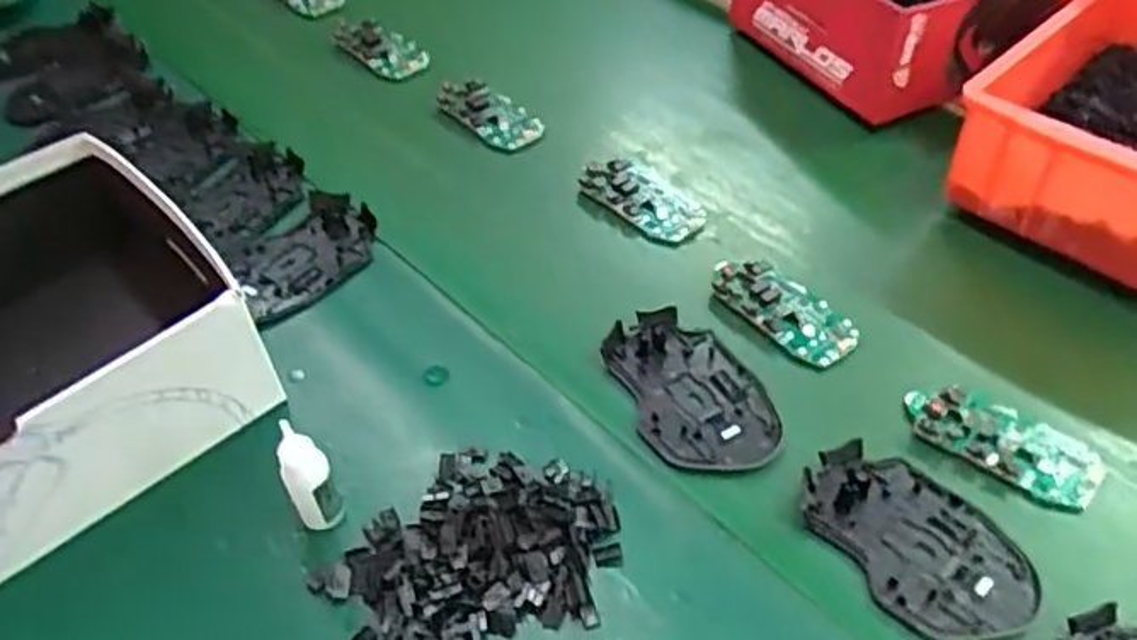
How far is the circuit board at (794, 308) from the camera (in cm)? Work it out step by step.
Opposite edges: (719, 262), (846, 357)
Real span ≈ 9.6 cm
Span in pixels = √((846 - 719)² + (357 - 262)²) = 159 px
Focal length ≈ 950 px
Distance from the camera = focal length × real span / span in pixels = 950 × 9.6 / 159 = 57.4 cm
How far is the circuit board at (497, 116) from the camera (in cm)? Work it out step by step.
Opposite edges: (442, 84), (532, 144)
Real span ≈ 8.2 cm
Span in pixels = √((532 - 442)² + (144 - 84)²) = 108 px
Distance from the camera = focal length × real span / span in pixels = 950 × 8.2 / 108 = 72.1 cm
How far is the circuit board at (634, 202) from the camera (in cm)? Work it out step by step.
Opposite edges: (588, 162), (695, 235)
Real span ≈ 9.0 cm
Span in pixels = √((695 - 588)² + (235 - 162)²) = 130 px
Distance from the camera = focal length × real span / span in pixels = 950 × 9.0 / 130 = 65.8 cm
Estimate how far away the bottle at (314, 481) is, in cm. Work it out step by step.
Opposite edges: (286, 419), (320, 531)
Real span ≈ 5.7 cm
Span in pixels = √((320 - 286)² + (531 - 419)²) = 117 px
Distance from the camera = focal length × real span / span in pixels = 950 × 5.7 / 117 = 46.3 cm
